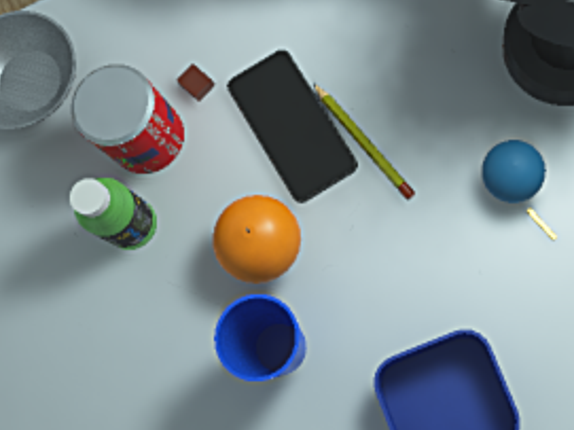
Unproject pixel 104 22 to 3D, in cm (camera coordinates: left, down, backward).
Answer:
(18.2, -19.3, -102.7)

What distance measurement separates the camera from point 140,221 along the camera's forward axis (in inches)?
36.53

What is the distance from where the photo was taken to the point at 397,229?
936 millimetres

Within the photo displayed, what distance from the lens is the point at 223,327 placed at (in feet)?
2.754

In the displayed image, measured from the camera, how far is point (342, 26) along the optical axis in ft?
3.233

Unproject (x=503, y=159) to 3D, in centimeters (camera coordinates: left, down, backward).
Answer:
(-18.8, -4.8, -87.8)

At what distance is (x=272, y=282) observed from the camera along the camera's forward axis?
3.102 feet

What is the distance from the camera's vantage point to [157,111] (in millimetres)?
897

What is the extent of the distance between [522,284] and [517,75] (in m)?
0.190

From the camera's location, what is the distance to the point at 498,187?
88.4 cm

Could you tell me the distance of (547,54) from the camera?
0.889 m
